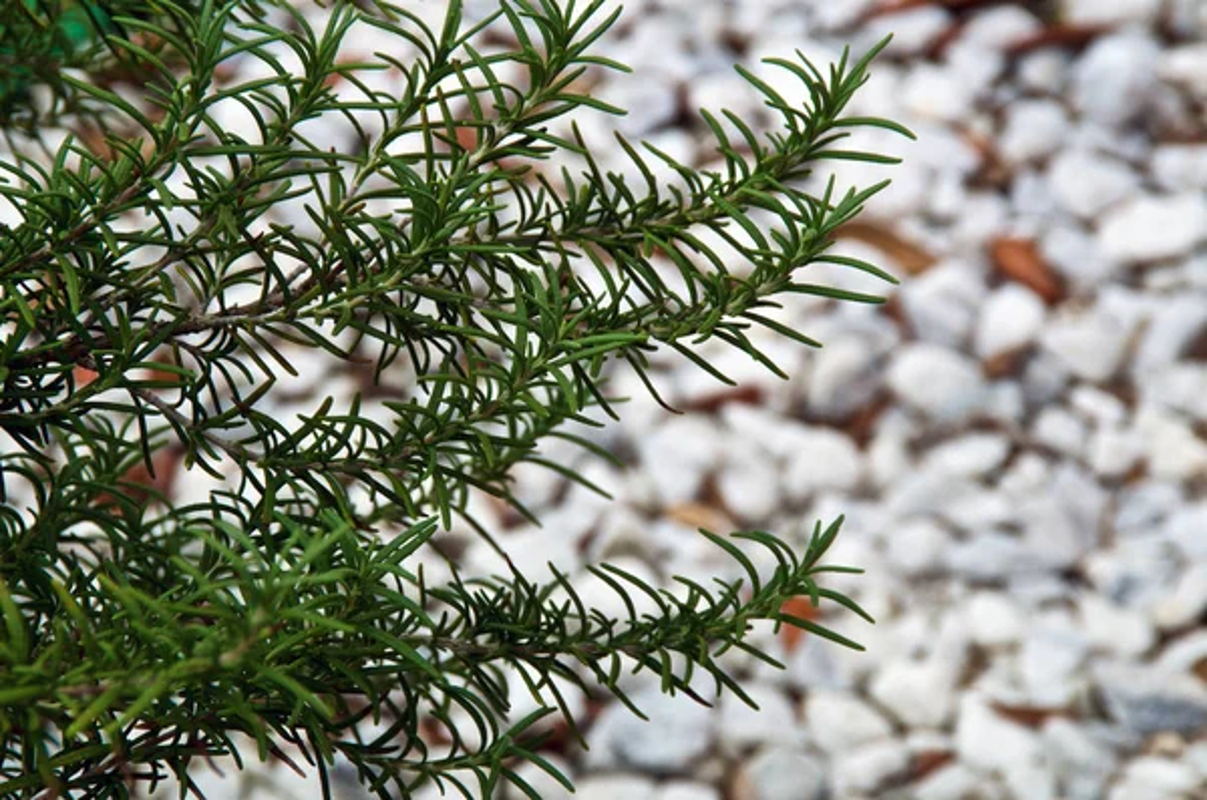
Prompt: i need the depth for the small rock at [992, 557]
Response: 0.852m

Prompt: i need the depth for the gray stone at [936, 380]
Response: 0.904m

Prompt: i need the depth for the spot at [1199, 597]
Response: 0.828m

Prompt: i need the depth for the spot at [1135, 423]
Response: 0.894m

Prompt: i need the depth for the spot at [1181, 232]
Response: 0.944m

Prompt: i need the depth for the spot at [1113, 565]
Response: 0.846m

